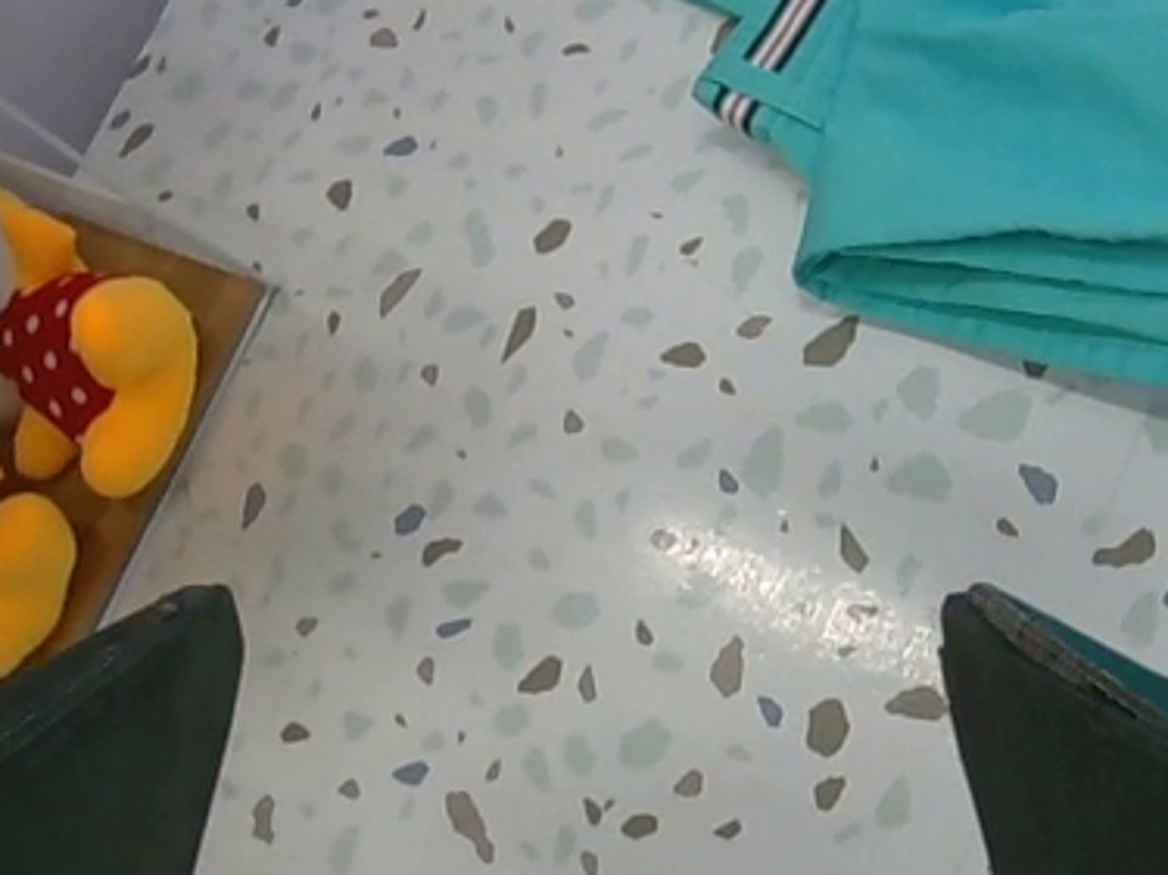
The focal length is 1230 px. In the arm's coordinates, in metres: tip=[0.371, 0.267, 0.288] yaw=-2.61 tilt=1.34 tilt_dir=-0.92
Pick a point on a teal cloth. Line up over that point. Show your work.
Teal cloth: at (1163, 85)
Spot straight below the gripper: (998, 855)
Offset right in the picture: about 0.088 m
Offset up in the picture: about 0.215 m
Picture right, in the arm's axes = (cos(yaw), sin(yaw)) = (cos(-2.61), sin(-2.61)) = (-0.862, -0.507)
Picture up, in the arm's axes = (-sin(yaw), cos(yaw)) = (0.507, -0.862)
Move = offset right * picture right + offset up * picture up = 0.088 * (-0.862, -0.507) + 0.215 * (0.507, -0.862) = (0.033, -0.230) m
New position = tip + move = (0.371, 0.267) + (0.033, -0.230) = (0.404, 0.037) m
Length of the move = sqrt(0.033^2 + (-0.230)^2) = 0.232 m
Lined up already (within 0.02 m)? 0.232 >= 0.02, so no
